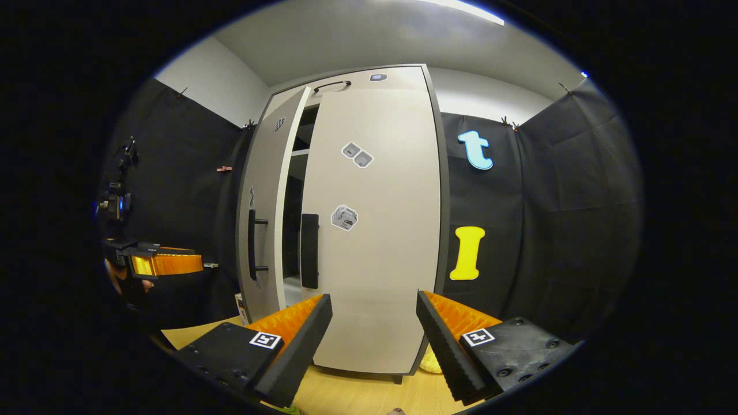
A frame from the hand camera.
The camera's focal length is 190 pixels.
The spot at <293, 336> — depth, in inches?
Roughly 3.0 inches.

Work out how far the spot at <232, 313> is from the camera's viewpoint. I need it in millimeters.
777 millimeters.

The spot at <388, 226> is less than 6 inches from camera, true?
no

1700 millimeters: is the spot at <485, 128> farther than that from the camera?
no

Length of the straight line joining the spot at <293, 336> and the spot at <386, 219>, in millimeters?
It's about 267 millimeters.

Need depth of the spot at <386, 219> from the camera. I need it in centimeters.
Somewhere near 32.4 centimeters.

